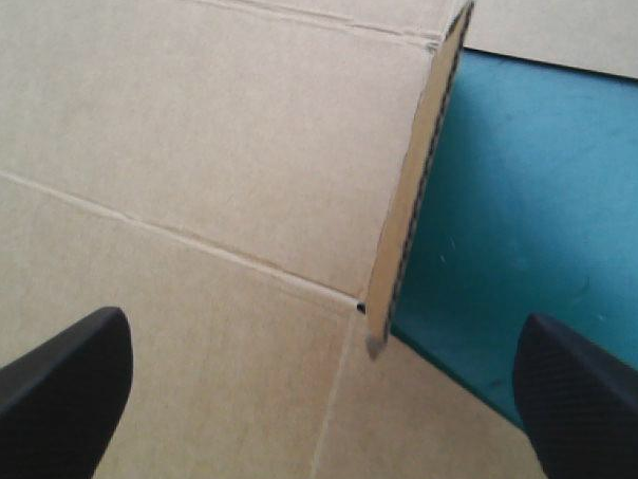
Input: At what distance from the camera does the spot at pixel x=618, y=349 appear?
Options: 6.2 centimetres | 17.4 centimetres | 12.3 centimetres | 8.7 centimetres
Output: 17.4 centimetres
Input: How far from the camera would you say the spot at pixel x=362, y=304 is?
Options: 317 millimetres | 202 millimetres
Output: 202 millimetres
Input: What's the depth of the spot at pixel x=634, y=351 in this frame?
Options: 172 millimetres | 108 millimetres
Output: 172 millimetres
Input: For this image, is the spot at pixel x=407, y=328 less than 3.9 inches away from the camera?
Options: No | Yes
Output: No
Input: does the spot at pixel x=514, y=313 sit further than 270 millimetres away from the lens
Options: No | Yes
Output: No
